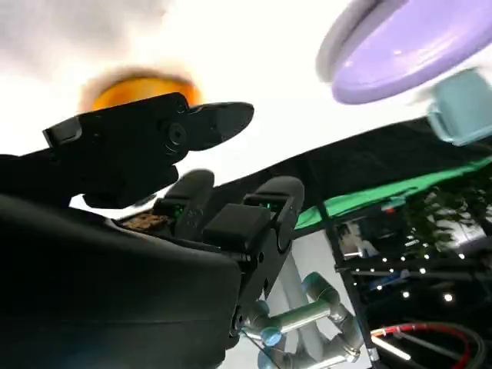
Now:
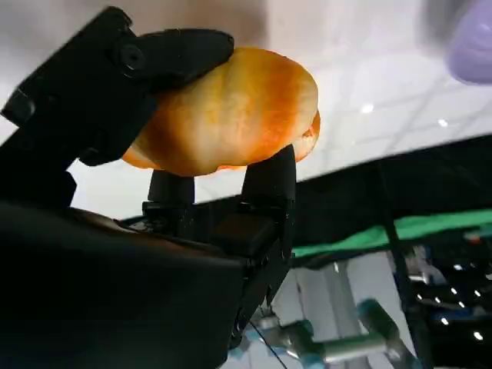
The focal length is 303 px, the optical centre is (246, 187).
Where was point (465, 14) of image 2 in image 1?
[333, 74]
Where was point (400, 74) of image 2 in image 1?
[308, 98]
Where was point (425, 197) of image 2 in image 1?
[345, 180]
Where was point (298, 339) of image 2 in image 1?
[257, 317]
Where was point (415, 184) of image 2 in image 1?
[337, 170]
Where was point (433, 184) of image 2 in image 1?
[350, 168]
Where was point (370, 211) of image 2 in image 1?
[305, 196]
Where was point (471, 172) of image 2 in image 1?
[377, 156]
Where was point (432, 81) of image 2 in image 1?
[329, 100]
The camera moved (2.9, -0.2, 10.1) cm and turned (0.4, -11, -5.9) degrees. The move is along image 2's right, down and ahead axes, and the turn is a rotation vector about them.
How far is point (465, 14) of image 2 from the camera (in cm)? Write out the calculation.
Same point in image 1: (333, 74)
Lens distortion: small
With the camera's turn undone = (333, 74) rotated by (-0.4, 11, 5.9) degrees = (413, 81)
Disparity in y = 81 - 14 = 67 px
Pixels from centre = 81 - 187 = -106 px
Depth = (focal length * move down - pixels from centre * move ahead) / disparity = (303 * (-0.2) - (-106) * 10.1) / 67 = (-60.6 - (-1070.6)) / 67 = 1010 / 67 = 15.1 cm
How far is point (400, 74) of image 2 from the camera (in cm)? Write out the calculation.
Same point in image 1: (308, 98)
Lens distortion: small
With the camera's turn undone = (308, 98) rotated by (-0.4, 11, 5.9) degrees = (381, 105)
Disparity in y = 105 - 74 = 31 px
Pixels from centre = 105 - 187 = -82 px
Depth = (focal length * move down - pixels from centre * move ahead) / disparity = (303 * (-0.2) - (-82) * 10.1) / 31 = (-60.6 - (-828.2)) / 31 = 767.6 / 31 = 24.8 cm
